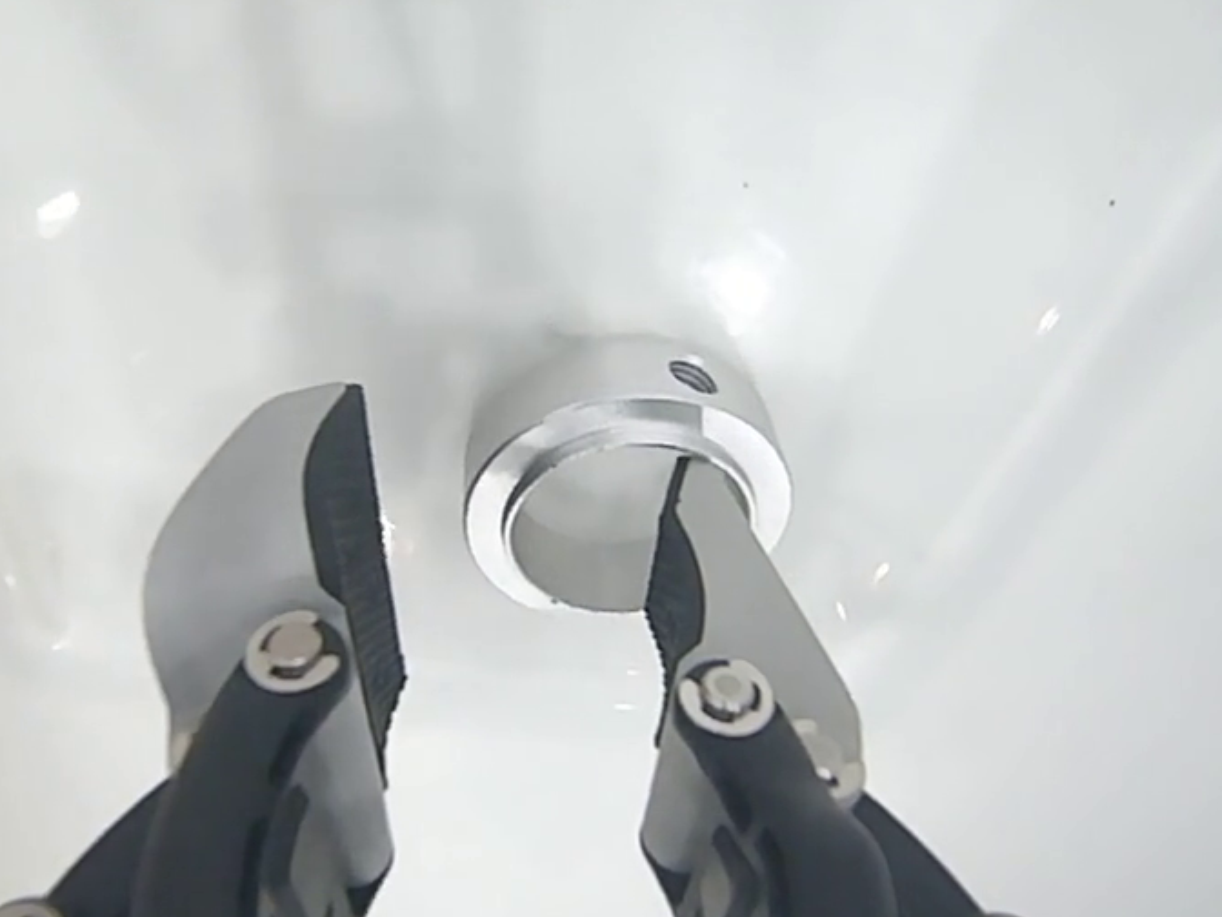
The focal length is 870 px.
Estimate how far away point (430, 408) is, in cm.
13.0
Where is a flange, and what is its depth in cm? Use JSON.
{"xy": [577, 448], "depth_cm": 12.1}
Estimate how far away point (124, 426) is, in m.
0.130
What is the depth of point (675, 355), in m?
0.123
